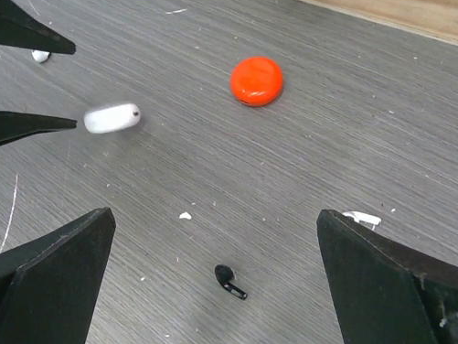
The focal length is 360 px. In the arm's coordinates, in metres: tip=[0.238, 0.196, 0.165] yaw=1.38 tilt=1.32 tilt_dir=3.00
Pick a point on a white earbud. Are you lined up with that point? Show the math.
White earbud: at (111, 118)
Spot straight below the gripper: (247, 276)
Offset right in the picture ≈ -0.110 m
Offset up in the picture ≈ 0.128 m
Picture right, in the arm's axes = (cos(yaw), sin(yaw)) = (cos(1.38), sin(1.38)) = (0.190, 0.982)
Picture up, in the arm's axes = (-sin(yaw), cos(yaw)) = (-0.982, 0.190)
Move = offset right × picture right + offset up × picture up = -0.110 × (0.190, 0.982) + 0.128 × (-0.982, 0.190) = (-0.147, -0.084) m
Target = tip + move = (0.238, 0.196) + (-0.147, -0.084) = (0.091, 0.112) m
Distance to move = √((-0.147)² + (-0.084)²) = 0.169 m
Lined up (within 0.02 m)? 0.169 ≥ 0.02, so no
